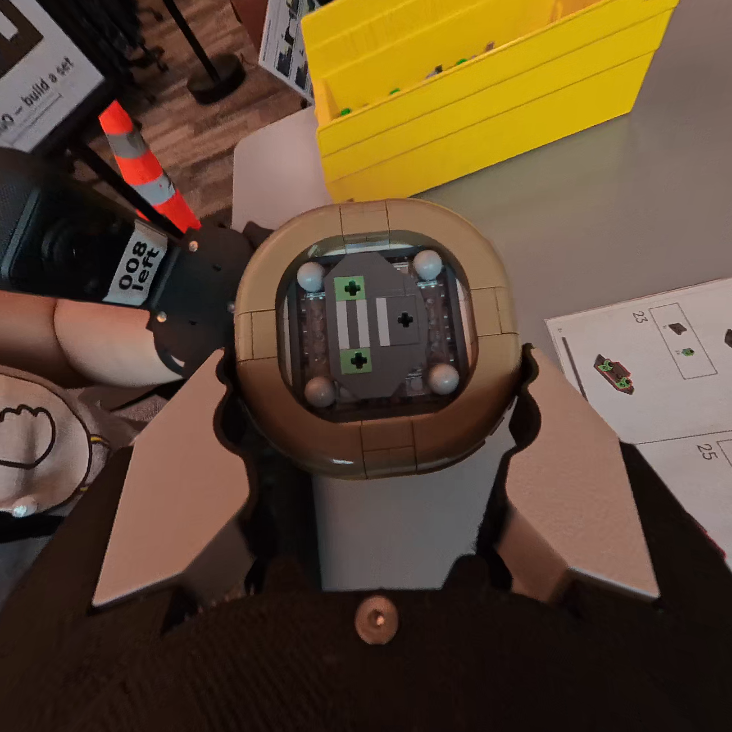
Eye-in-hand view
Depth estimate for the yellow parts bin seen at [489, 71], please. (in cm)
approx. 27.0 centimeters
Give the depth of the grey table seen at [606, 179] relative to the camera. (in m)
approx. 0.299 meters
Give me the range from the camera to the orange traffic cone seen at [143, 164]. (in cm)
approx. 102.0 centimeters
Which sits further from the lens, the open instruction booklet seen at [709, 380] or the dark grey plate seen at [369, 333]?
the open instruction booklet
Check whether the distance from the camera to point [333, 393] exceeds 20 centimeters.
no
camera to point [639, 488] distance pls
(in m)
approx. 0.070 meters
